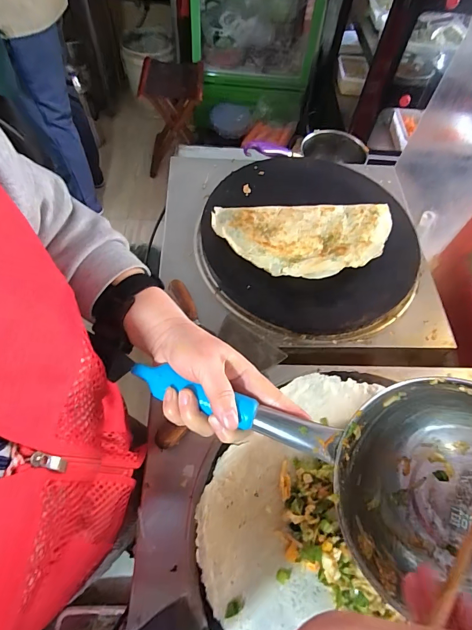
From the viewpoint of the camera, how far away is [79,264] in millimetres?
328

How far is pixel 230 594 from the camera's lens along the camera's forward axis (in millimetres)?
370

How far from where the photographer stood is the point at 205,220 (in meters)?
0.639

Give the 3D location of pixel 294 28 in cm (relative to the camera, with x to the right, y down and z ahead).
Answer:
(26.2, -129.0, 160.2)

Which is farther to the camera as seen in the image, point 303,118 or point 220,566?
point 303,118

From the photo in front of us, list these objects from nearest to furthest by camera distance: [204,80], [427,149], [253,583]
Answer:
[253,583], [427,149], [204,80]

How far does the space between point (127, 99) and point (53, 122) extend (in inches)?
29.16

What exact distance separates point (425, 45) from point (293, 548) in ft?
5.080

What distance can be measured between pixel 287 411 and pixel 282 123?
1.832 m

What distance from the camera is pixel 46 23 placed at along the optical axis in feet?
3.386

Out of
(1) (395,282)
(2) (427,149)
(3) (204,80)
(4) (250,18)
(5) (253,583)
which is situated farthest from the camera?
(3) (204,80)

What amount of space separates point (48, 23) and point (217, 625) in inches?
56.72

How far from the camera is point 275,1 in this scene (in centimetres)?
152.7

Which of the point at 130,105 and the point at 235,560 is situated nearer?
the point at 235,560

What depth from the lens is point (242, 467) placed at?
0.434 meters

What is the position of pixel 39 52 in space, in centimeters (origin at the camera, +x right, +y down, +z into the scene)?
(-62.0, -83.0, 112.6)

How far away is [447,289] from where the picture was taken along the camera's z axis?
28.11 inches

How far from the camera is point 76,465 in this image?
256 millimetres

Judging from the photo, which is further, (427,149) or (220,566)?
(427,149)

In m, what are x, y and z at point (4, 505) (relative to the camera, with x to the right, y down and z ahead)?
(-0.125, 0.102, 0.192)

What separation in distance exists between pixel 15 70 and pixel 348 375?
4.277 ft

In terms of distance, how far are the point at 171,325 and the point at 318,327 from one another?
30.5cm

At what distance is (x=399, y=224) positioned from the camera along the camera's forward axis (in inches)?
25.19
